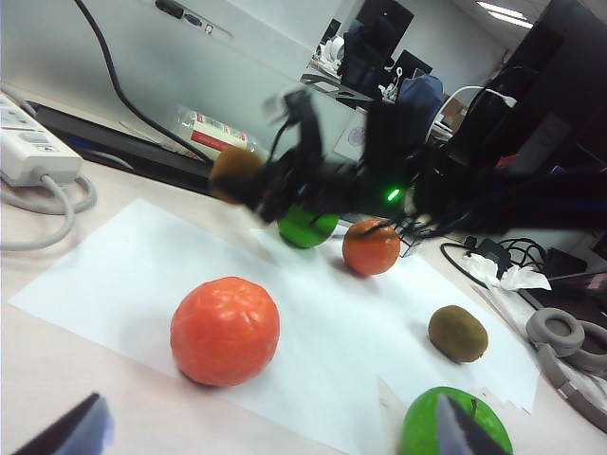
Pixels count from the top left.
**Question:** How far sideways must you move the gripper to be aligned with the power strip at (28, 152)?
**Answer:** left 9.1 inches

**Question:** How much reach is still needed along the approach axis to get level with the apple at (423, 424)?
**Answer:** 5.8 inches

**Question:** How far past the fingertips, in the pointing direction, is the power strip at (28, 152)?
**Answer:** 11.1 inches

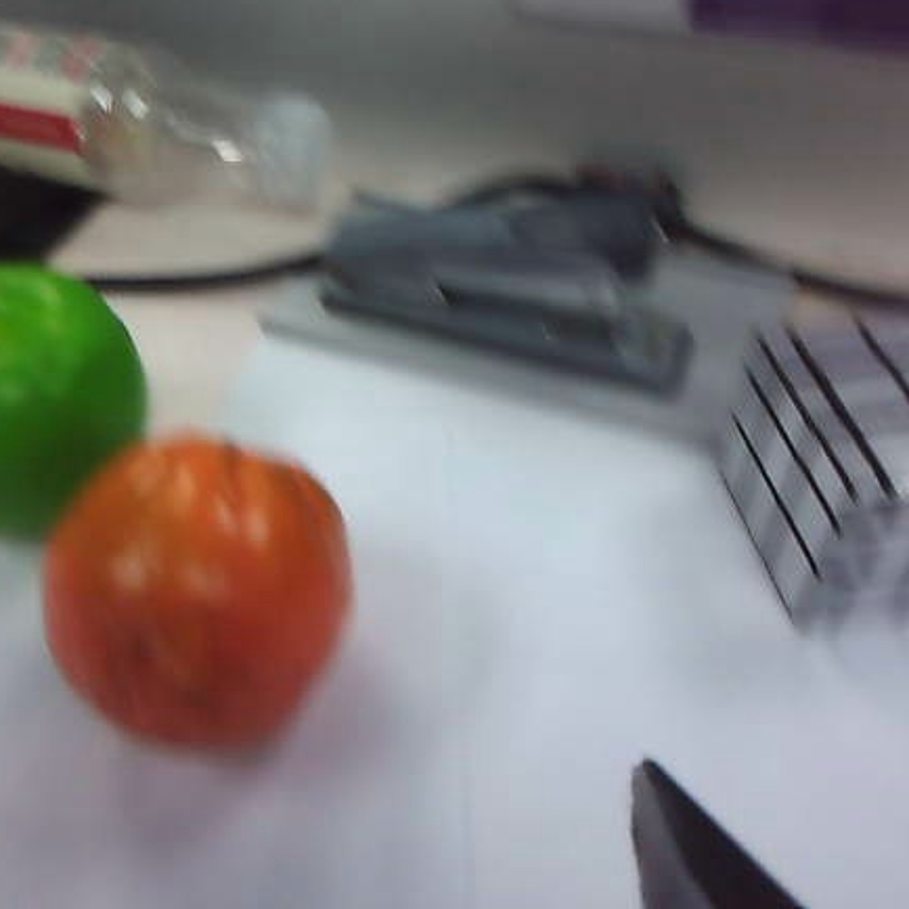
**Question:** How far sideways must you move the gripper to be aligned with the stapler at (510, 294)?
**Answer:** right 2.4 inches

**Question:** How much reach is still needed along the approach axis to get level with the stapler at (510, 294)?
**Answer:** 9.8 inches

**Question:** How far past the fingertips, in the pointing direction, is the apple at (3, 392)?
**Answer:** 6.4 inches

